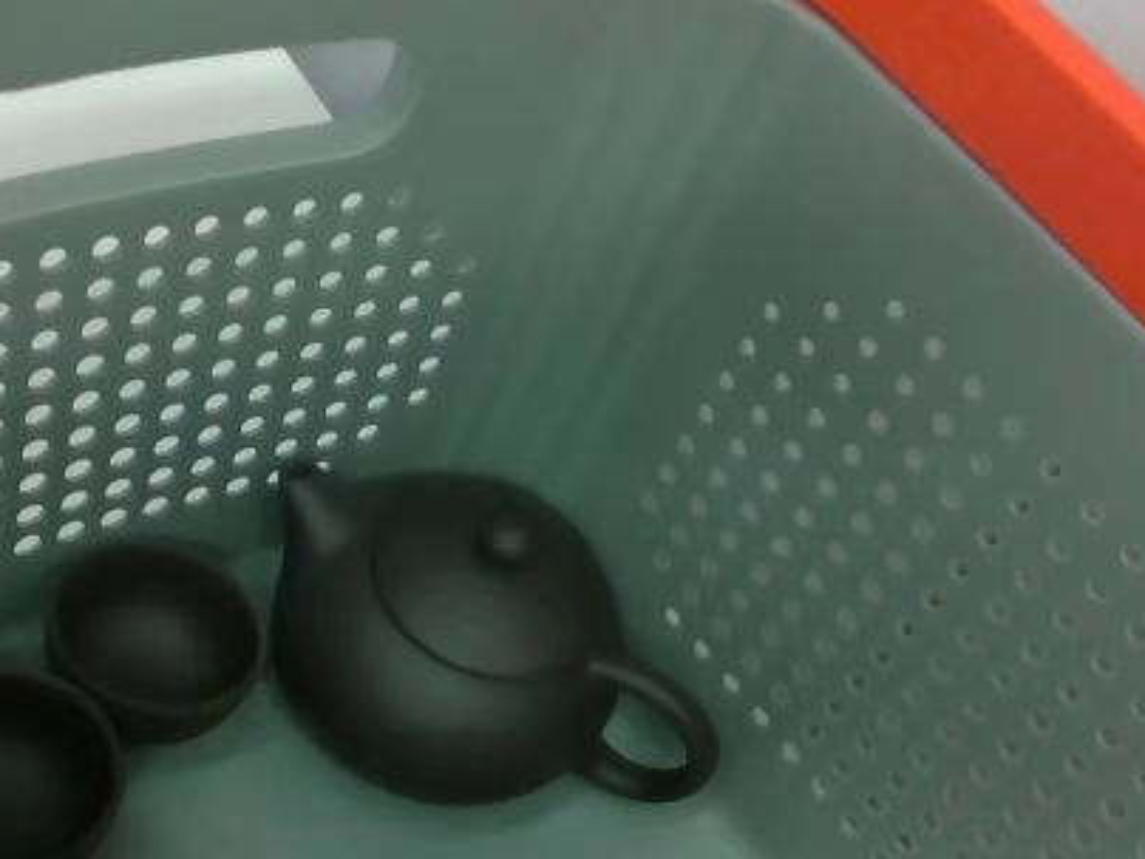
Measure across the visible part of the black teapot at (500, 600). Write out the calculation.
Real size ≈ 7.4 cm
Edge pixels: (489, 800), (507, 483)
Apparent size = sqrt((507 - 489)^2 + (800 - 483)^2) = 318 px
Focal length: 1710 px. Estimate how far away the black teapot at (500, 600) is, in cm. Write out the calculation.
Distance from the camera = focal length * real size / apparent size = 1710 * 7.4 / 318 = 39.8 cm
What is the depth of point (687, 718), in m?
0.40
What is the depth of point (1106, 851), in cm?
32.6
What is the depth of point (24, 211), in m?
0.30
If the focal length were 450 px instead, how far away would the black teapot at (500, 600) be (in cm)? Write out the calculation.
Distance from the camera = focal length * real size / apparent size = 450 * 7.4 / 318 = 10.5 cm
